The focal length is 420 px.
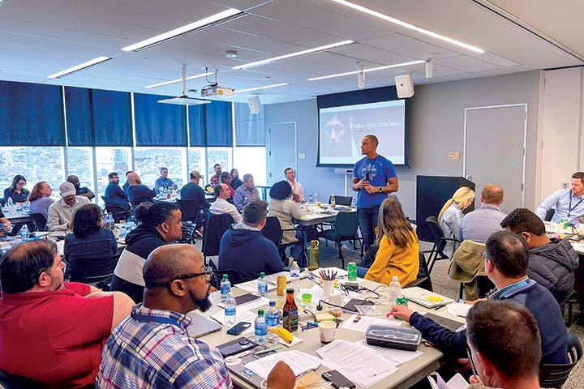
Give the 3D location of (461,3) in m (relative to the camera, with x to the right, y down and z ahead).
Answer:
(1.46, -1.65, 3.64)

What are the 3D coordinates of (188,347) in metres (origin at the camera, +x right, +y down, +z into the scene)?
(-0.35, 0.51, 1.41)

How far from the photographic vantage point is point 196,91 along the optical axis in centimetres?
873

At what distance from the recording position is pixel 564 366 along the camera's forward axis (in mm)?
1874

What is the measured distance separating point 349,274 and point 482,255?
4.15ft

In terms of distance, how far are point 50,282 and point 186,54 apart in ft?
13.7

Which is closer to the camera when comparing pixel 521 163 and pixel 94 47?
pixel 94 47

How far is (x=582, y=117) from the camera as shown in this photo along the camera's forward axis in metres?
6.60

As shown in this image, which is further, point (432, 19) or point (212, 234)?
point (212, 234)

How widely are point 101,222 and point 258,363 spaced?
8.43 feet

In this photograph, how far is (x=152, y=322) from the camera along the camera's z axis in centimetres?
146

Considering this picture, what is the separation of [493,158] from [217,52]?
17.1 ft

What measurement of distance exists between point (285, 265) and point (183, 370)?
4.45m

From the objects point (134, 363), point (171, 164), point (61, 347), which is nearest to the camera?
point (134, 363)

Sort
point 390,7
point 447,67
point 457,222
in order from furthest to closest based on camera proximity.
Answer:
point 447,67 > point 457,222 > point 390,7

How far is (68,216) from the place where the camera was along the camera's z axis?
5.36 meters

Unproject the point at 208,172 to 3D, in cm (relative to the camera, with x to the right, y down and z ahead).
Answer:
(-226, -61, 1144)

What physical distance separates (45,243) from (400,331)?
1.83 metres

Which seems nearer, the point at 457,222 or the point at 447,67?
the point at 457,222

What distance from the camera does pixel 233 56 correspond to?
5.50 m

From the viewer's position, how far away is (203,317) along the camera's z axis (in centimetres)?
243

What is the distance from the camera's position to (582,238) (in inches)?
168

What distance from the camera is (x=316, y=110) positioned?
10469mm
